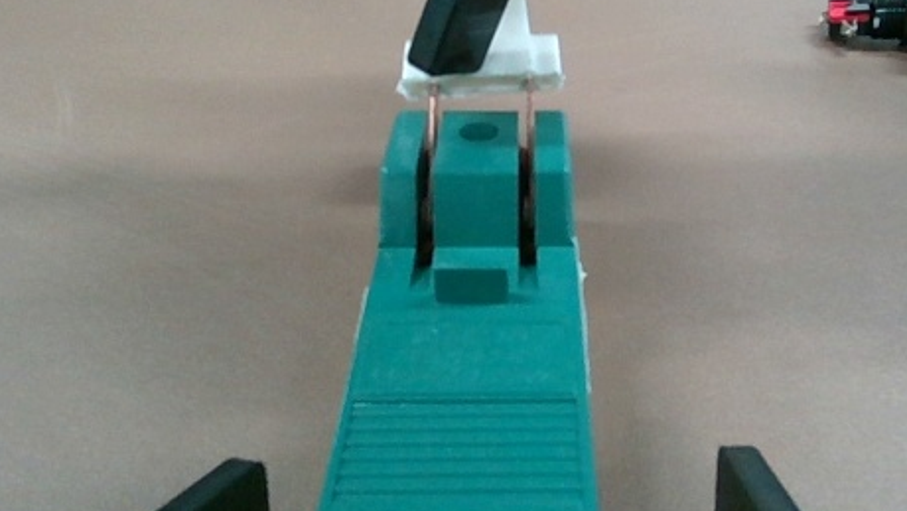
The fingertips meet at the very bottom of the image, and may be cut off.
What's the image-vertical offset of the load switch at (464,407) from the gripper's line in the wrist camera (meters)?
up by 0.029
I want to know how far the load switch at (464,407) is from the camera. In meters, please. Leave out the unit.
0.133
